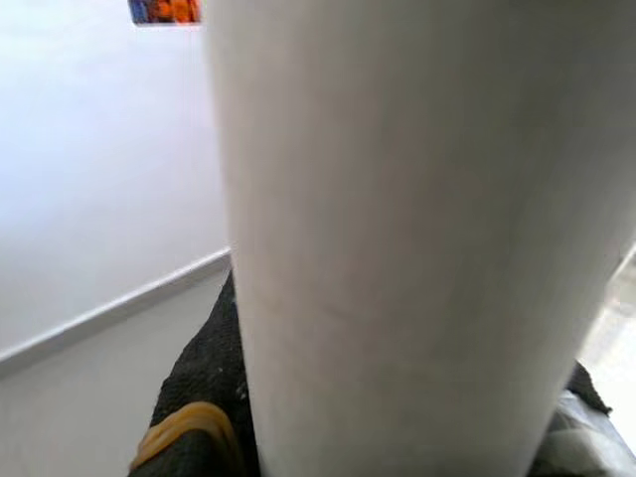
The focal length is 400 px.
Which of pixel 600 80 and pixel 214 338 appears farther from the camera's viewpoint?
pixel 214 338

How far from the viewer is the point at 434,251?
0.044 meters

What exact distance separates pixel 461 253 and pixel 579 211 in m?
0.028

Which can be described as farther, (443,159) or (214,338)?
(214,338)

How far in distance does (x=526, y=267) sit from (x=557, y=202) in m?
0.019

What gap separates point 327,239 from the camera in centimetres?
4.6

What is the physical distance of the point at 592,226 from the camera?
0.200 feet

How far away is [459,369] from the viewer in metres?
0.059

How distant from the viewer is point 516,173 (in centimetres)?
4.3

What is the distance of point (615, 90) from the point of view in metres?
0.040

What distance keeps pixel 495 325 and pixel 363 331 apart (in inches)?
0.70

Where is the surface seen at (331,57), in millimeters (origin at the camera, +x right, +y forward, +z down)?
(1, 52, -24)

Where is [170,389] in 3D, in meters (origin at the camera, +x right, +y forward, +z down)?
(-0.024, 0.063, 0.024)

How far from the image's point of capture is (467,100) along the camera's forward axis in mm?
42

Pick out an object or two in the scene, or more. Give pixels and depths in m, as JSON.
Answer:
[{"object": "leg", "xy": [397, 249], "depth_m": 0.044}]

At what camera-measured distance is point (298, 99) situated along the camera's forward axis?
0.044 m
